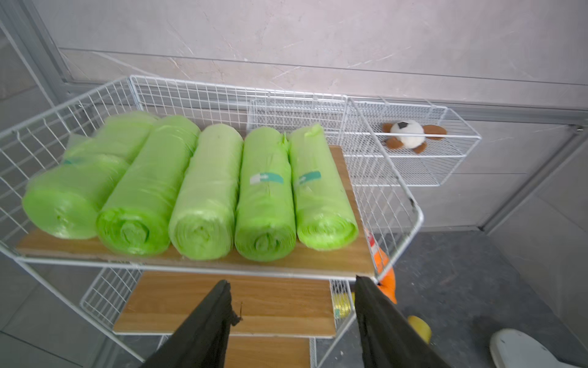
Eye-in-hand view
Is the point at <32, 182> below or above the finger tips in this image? Above.
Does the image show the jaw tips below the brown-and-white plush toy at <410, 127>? Yes.
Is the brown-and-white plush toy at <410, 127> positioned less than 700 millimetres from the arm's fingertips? Yes.
